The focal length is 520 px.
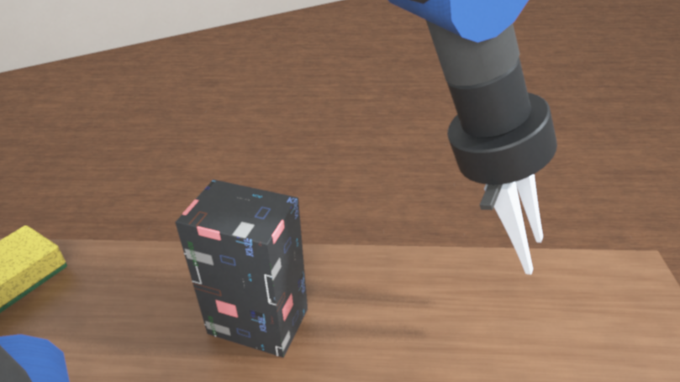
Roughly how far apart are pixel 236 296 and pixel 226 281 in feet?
0.07

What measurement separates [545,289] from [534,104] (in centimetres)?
27.7

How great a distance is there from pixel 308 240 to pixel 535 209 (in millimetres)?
1504

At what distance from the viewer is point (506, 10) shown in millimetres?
322

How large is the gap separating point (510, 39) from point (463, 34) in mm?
47

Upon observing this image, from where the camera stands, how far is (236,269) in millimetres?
456

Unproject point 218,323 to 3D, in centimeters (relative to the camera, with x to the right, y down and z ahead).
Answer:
(-12.3, 13.5, 52.3)

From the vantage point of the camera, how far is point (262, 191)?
18.72 inches

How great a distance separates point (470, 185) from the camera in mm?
2175

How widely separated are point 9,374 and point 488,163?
316mm

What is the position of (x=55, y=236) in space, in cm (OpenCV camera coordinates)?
(-109.1, 17.5, 197.0)

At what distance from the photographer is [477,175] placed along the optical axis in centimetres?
39.5

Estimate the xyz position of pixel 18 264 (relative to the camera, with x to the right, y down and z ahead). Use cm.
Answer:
(-36.5, 8.3, 58.0)

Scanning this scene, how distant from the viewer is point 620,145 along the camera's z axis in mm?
2391

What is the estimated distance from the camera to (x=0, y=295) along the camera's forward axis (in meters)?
0.56

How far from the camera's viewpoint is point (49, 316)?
1.855ft

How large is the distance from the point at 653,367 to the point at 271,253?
38.8 cm

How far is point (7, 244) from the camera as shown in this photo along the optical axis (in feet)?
1.99
